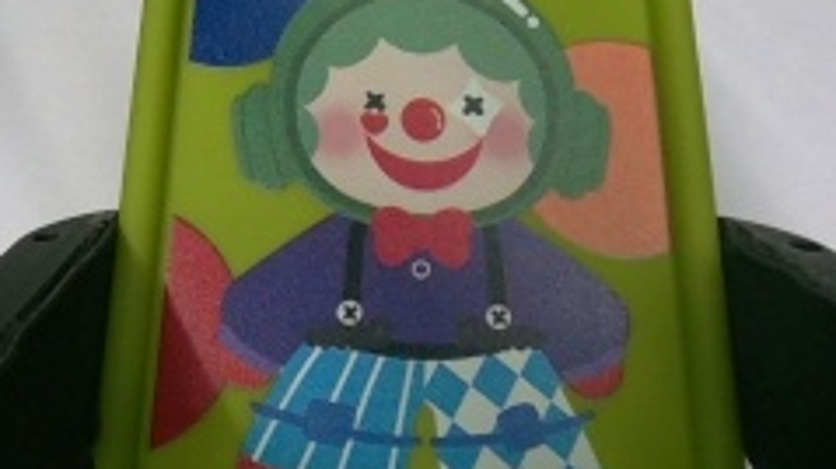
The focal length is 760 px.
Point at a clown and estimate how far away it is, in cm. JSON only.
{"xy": [421, 313], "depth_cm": 8.2}
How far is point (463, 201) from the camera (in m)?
0.085
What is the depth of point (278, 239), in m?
0.085
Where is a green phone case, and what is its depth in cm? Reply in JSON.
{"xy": [421, 435], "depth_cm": 7.8}
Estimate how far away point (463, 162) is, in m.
0.087
